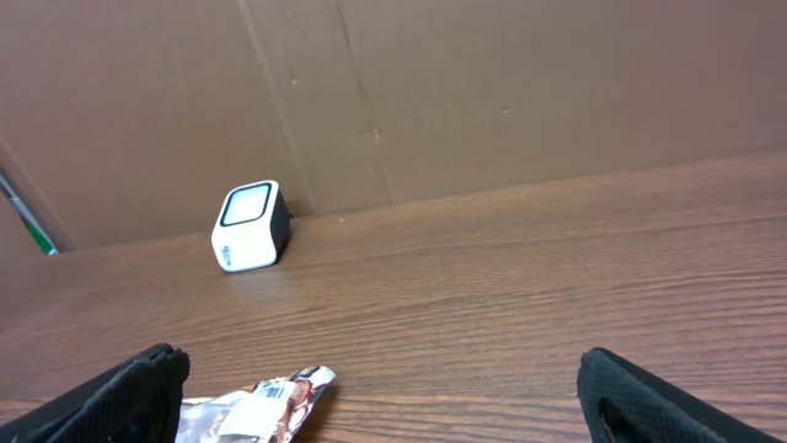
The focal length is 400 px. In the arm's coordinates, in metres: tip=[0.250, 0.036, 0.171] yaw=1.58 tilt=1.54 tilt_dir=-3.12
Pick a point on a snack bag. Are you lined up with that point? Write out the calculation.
Snack bag: at (258, 414)
Spot straight below the gripper: below the image
Error right in the image ~ -0.137 m
Error up in the image ~ 0.123 m
Image right, in the arm's axes = (cos(yaw), sin(yaw)) = (cos(1.58), sin(1.58)) = (-0.009, 1.000)
Image up, in the arm's axes = (-sin(yaw), cos(yaw)) = (-1.000, -0.009)
Move = error right * image right + error up * image up = -0.137 * (-0.009, 1.000) + 0.123 * (-1.000, -0.009) = (-0.122, -0.138) m
New position = tip + move = (0.250, 0.036) + (-0.122, -0.138) = (0.128, -0.102) m
Distance to move = sqrt((-0.122)**2 + (-0.138)**2) = 0.184 m
Lined up (within 0.02 m)? 0.184 >= 0.02, so no
